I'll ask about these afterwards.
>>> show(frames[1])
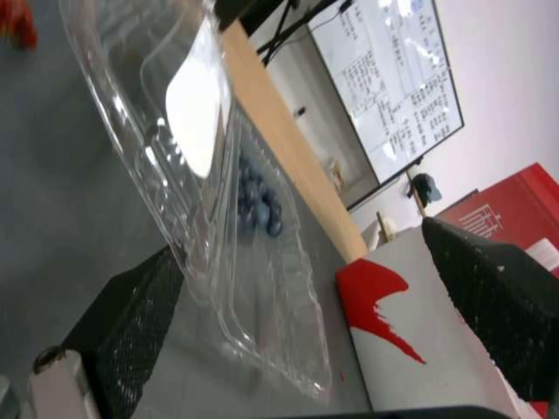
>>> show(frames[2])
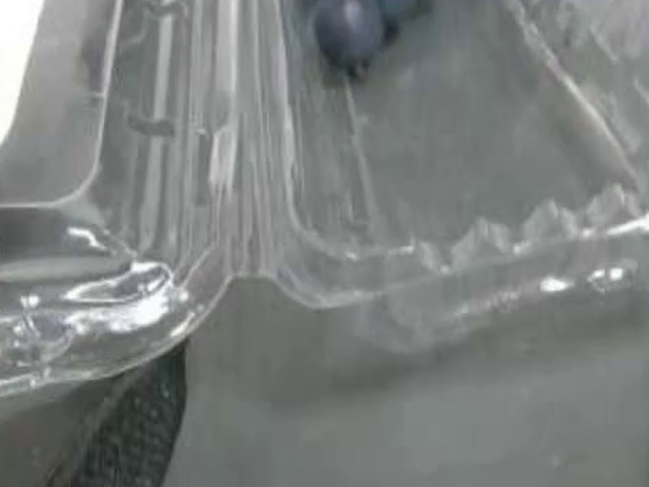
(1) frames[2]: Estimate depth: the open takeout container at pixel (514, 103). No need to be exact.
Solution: 19 cm
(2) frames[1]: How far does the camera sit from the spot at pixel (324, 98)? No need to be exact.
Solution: 294 cm
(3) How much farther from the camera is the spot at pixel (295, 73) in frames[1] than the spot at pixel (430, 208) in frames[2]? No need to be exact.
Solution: 263 cm
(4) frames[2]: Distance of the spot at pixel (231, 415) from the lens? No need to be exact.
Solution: 13 cm
